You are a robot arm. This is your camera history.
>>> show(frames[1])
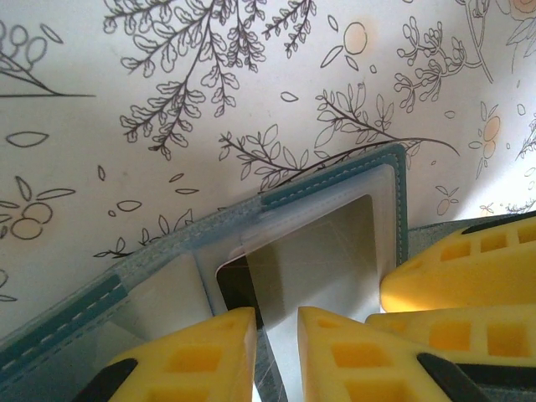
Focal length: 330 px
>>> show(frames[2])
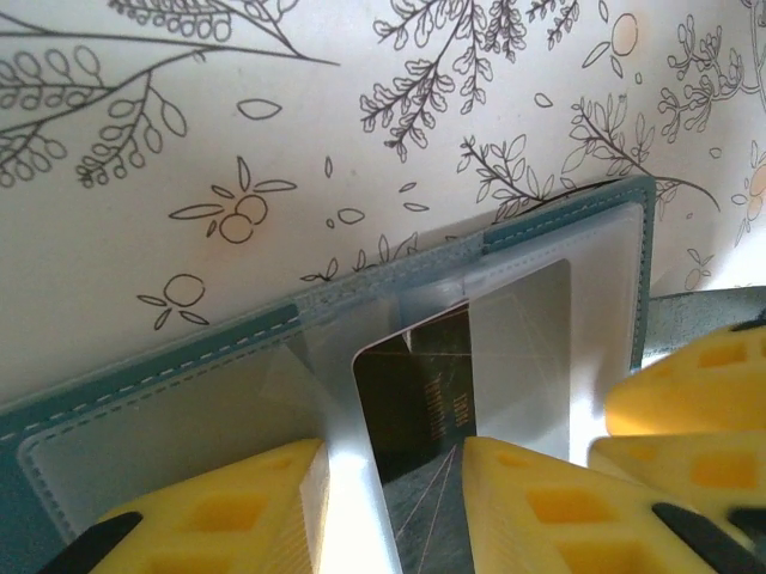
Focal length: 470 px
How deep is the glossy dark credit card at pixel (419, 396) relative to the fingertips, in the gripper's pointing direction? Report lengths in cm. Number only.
1.2

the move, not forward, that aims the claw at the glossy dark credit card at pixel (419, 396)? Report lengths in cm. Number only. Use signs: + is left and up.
-0.5, +0.6

